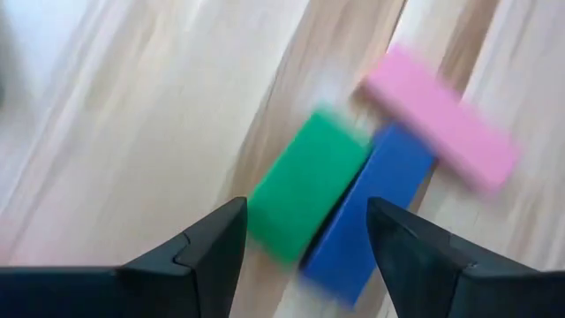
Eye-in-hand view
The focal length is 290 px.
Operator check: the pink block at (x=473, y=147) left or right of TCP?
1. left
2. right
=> 2. right
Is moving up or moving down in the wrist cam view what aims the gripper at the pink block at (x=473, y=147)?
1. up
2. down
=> 1. up
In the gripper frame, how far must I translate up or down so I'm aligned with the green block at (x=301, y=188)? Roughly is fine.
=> up: 7mm
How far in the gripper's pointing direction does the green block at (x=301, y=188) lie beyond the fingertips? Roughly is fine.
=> 5mm
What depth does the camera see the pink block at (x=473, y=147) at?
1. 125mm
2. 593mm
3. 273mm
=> 1. 125mm
